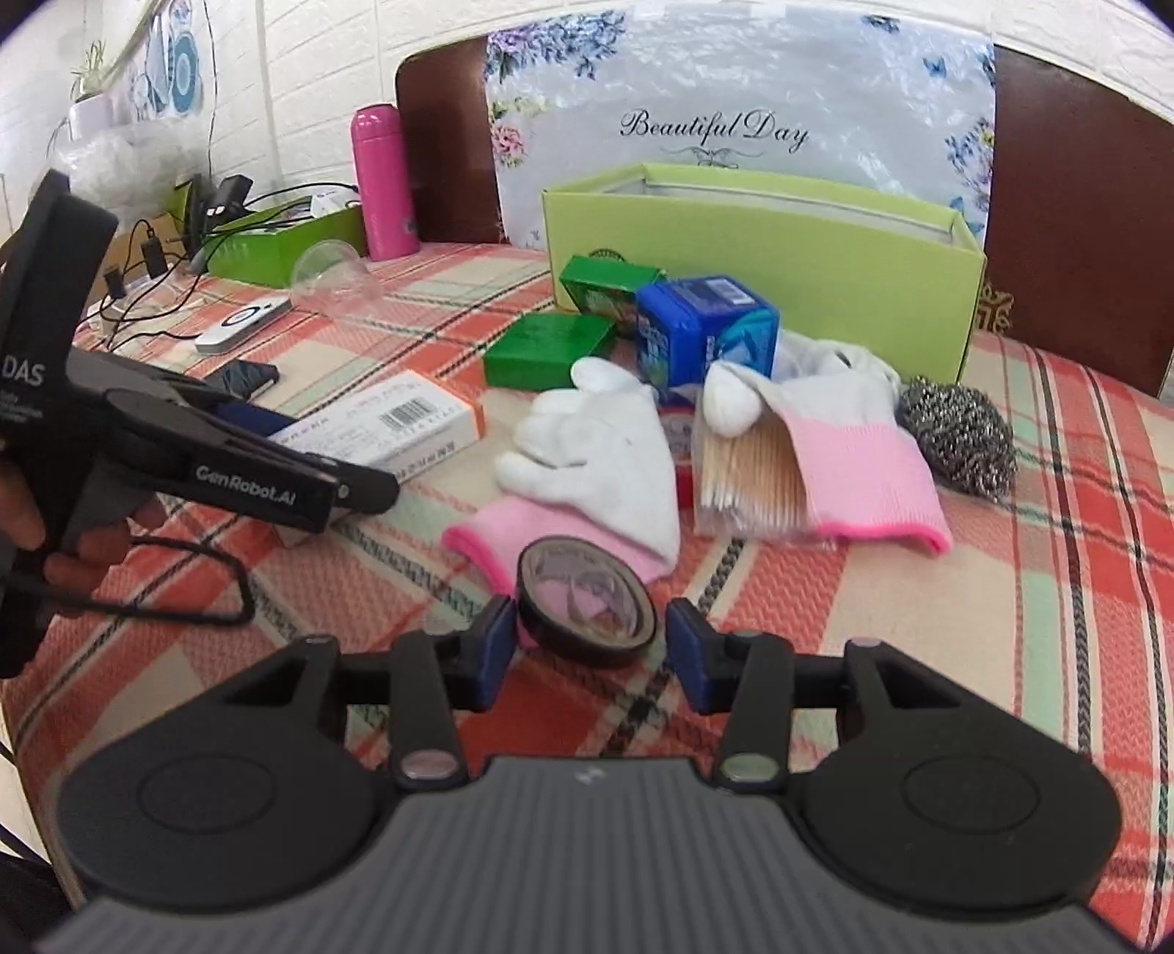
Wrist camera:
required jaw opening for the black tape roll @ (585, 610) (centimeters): 3.8
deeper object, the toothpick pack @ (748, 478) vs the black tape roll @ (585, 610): toothpick pack
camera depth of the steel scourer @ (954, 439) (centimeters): 20.5
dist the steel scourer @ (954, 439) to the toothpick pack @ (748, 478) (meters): 0.107
